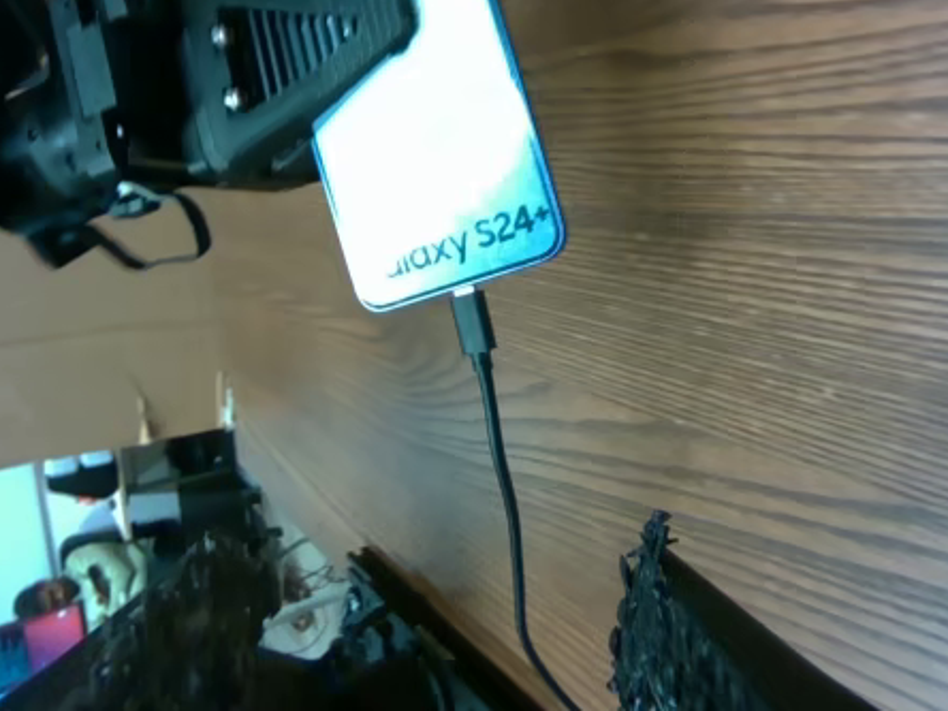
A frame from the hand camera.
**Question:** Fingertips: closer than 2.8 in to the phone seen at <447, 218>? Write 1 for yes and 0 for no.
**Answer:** 0

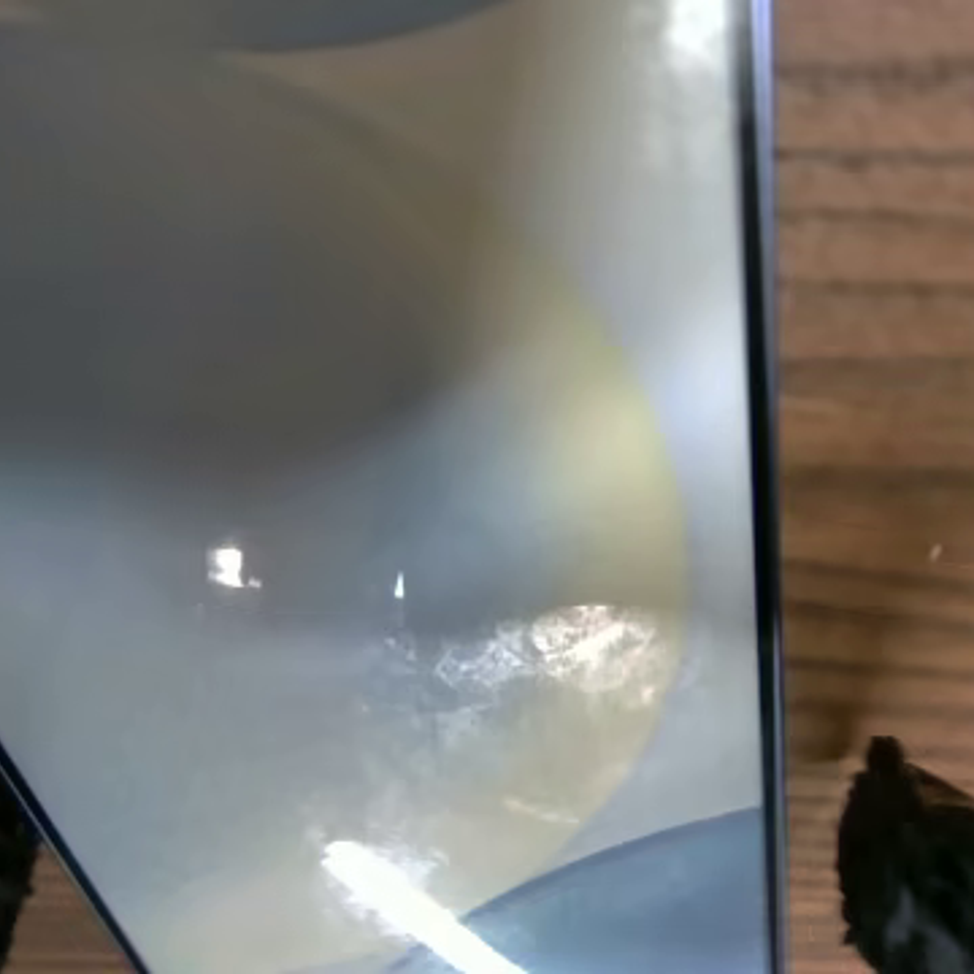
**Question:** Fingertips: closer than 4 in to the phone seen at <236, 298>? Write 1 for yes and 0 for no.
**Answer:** 1

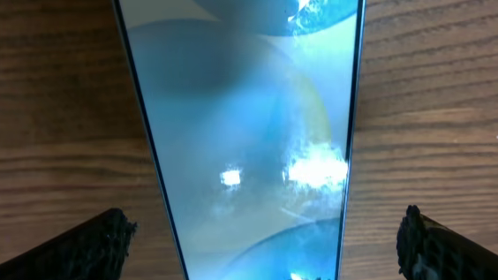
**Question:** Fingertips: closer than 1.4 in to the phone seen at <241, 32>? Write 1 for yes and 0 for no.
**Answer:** 0

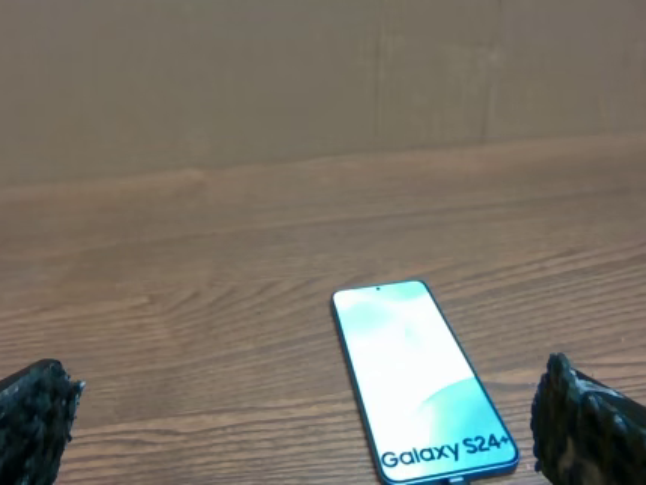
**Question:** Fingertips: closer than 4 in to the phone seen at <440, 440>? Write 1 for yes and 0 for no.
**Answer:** 0

